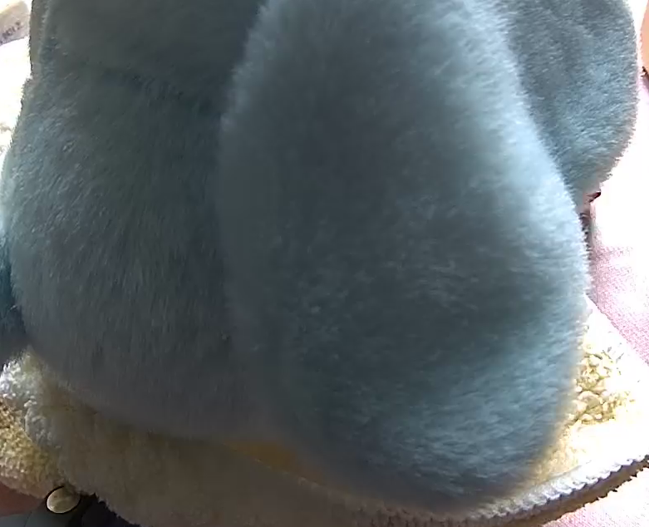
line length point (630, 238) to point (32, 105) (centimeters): 13.4
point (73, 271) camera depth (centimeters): 5.0
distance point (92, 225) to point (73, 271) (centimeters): 0.5
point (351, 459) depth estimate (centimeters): 4.7
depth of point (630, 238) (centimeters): 11.8
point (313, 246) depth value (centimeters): 4.5
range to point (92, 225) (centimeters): 4.8
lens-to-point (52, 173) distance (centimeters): 5.0
